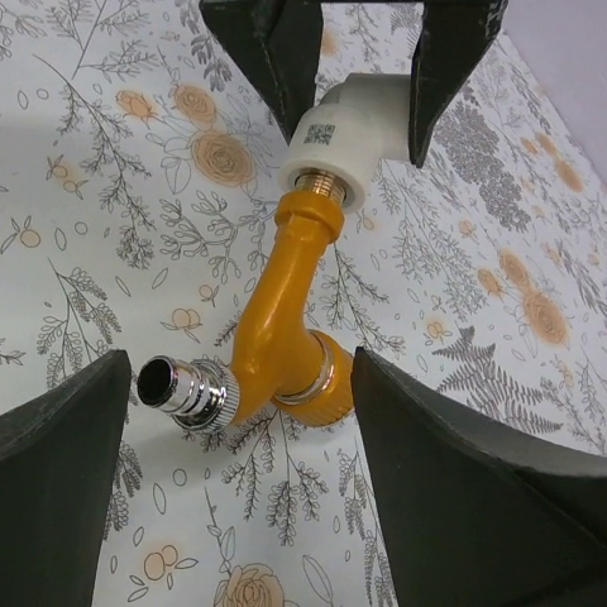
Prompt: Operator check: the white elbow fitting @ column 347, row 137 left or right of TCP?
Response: Right

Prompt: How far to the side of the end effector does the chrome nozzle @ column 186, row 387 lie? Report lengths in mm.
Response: 15 millimetres to the left

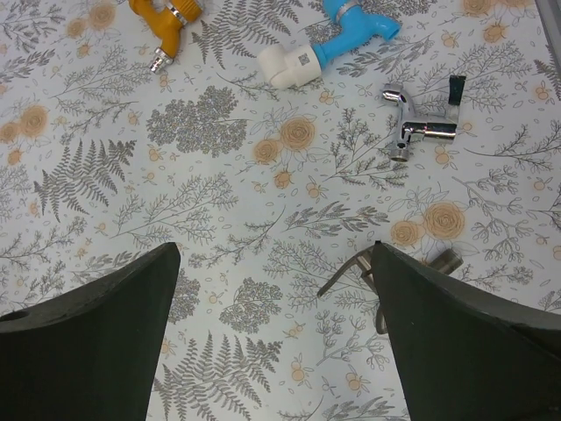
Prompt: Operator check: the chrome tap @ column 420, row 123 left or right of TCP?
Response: Right

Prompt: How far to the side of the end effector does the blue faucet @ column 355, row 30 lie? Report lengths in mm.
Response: 88 millimetres to the right

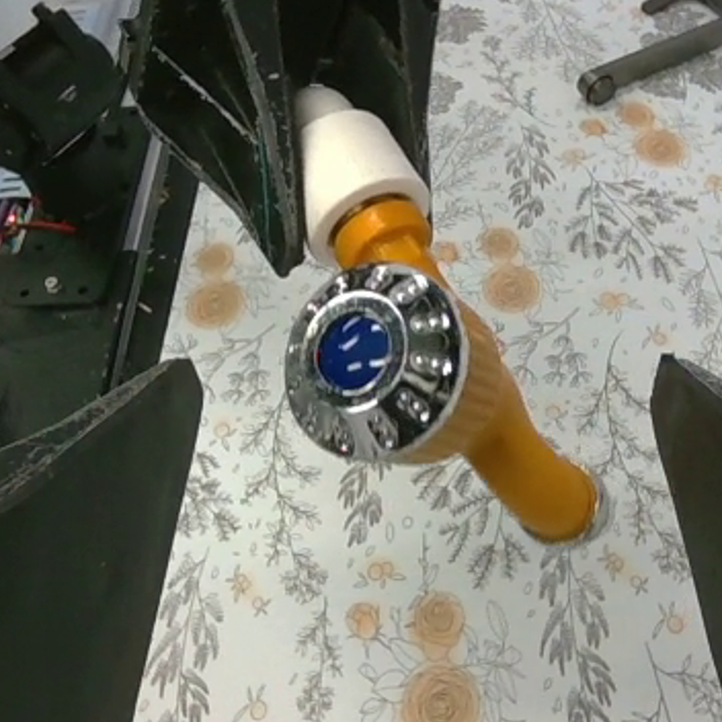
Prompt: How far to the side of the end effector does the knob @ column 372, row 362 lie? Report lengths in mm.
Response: 9 millimetres to the left

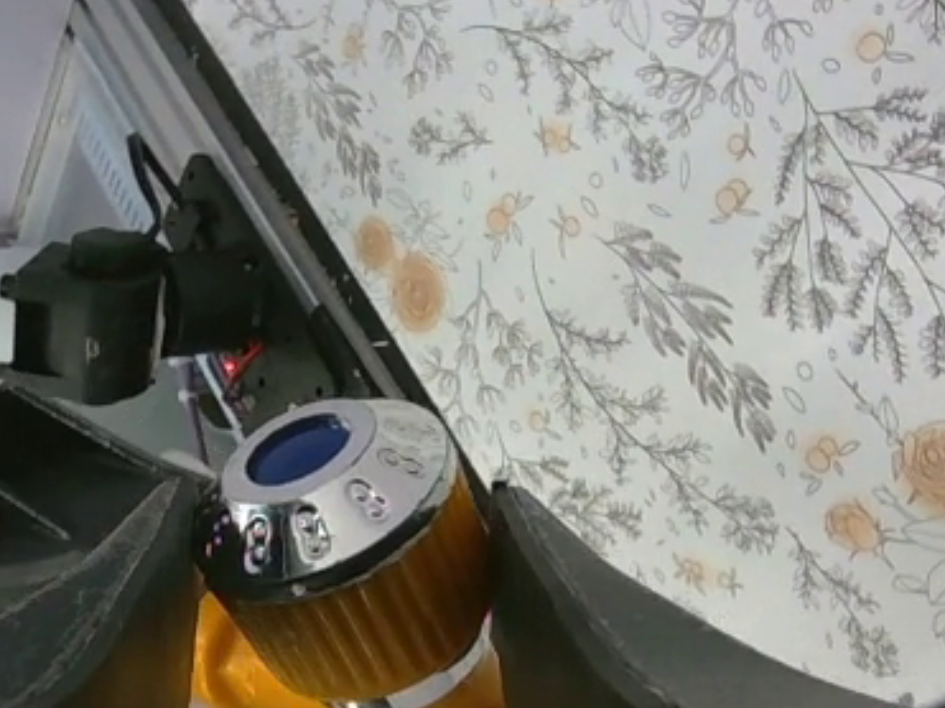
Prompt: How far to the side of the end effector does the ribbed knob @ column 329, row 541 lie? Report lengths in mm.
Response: 2 millimetres to the left

